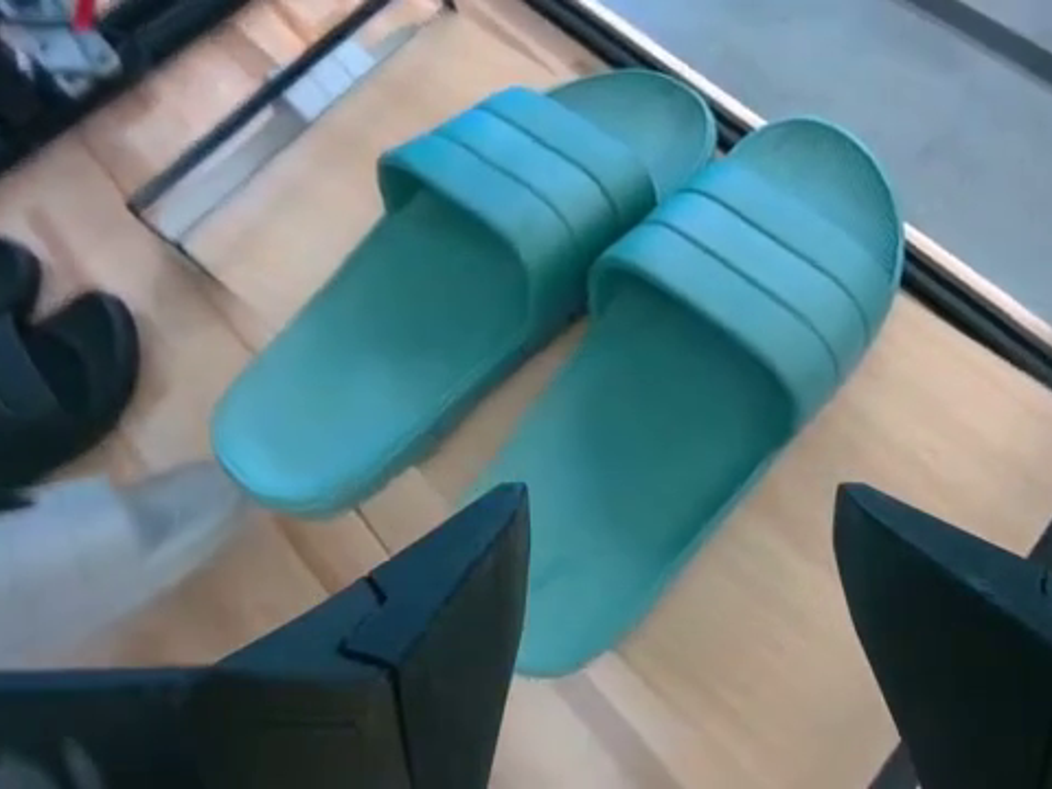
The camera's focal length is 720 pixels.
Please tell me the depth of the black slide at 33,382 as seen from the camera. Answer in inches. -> 18.0 inches
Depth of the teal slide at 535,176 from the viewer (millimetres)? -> 279 millimetres
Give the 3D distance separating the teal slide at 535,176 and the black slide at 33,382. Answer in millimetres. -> 400 millimetres
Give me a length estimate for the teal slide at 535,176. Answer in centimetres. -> 24.8 centimetres
